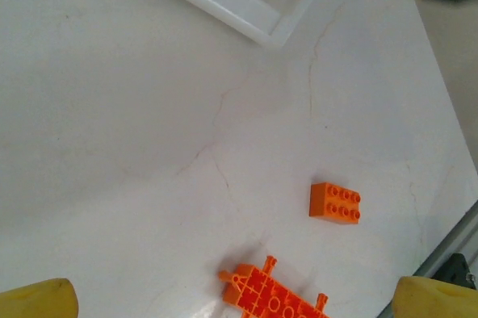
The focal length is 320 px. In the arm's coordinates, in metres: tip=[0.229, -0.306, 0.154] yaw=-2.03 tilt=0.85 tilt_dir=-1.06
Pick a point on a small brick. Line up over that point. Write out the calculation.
Small brick: pixel (335, 203)
Going straight down, the gripper lands at: (120, 269)
Gap right in the picture: about 0.184 m
Gap up in the picture: about 0.051 m
Picture right, in the arm's axes = (cos(yaw), sin(yaw)) = (cos(-2.03), sin(-2.03)) = (-0.443, -0.896)
Picture up, in the arm's axes = (-sin(yaw), cos(yaw)) = (0.896, -0.443)
Move = gap right * picture right + gap up * picture up = 0.184 * (-0.443, -0.896) + 0.051 * (0.896, -0.443) = (-0.036, -0.187) m
Goal = tip + move = (0.229, -0.306) + (-0.036, -0.187) = (0.193, -0.493) m
Distance to move = sqrt((-0.036)^2 + (-0.187)^2) = 0.190 m
Already lined up (within 0.02 m)? 0.190 >= 0.02, so no
